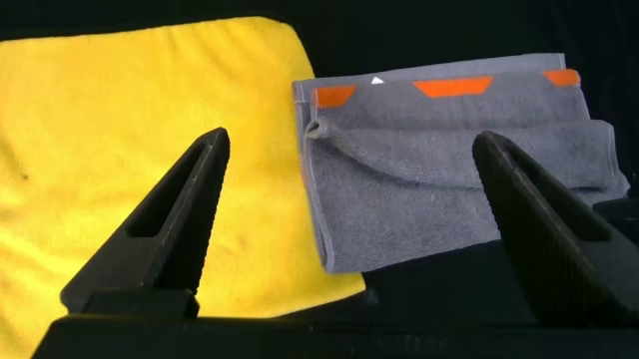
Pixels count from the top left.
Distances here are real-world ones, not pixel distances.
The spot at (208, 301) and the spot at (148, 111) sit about 16.4 centimeters from each other.
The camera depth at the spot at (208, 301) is 25.3 centimeters.
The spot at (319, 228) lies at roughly 27.0 centimeters from the camera.
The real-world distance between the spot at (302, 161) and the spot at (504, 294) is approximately 23.3 centimeters.
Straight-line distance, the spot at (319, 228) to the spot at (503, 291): 19.4 centimeters.
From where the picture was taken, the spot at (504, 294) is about 30.8 centimeters away.
